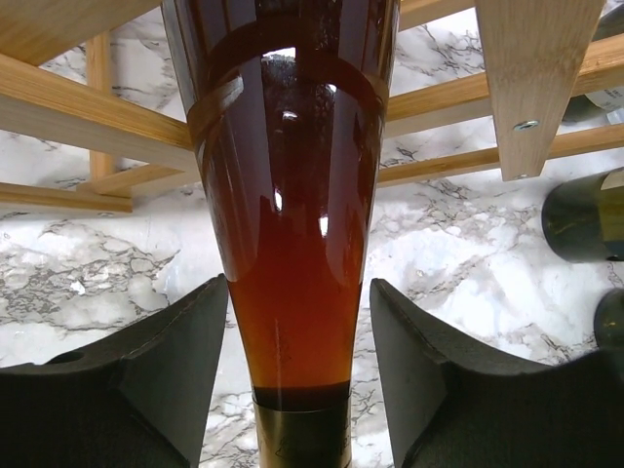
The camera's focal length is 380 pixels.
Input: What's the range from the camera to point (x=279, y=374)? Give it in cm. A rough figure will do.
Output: 11cm
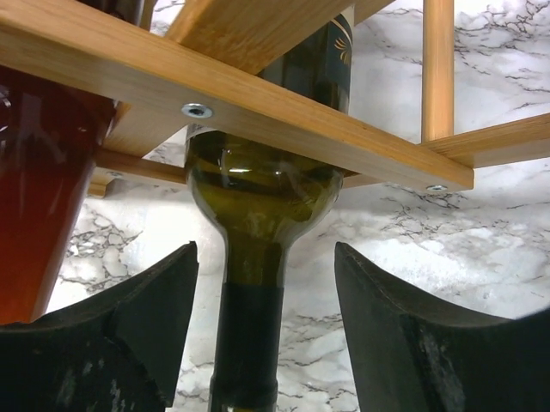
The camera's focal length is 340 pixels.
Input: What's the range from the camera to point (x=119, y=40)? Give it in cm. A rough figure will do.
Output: 6cm
